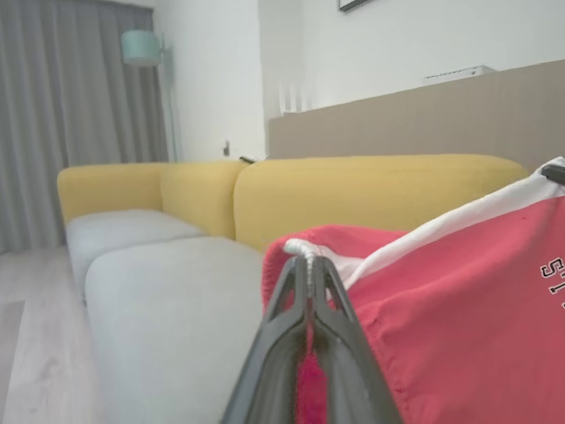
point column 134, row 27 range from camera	11 feet
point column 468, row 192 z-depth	2 feet
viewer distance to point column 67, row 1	10 feet
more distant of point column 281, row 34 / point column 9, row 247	point column 9, row 247
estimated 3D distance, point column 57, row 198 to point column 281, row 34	8 feet
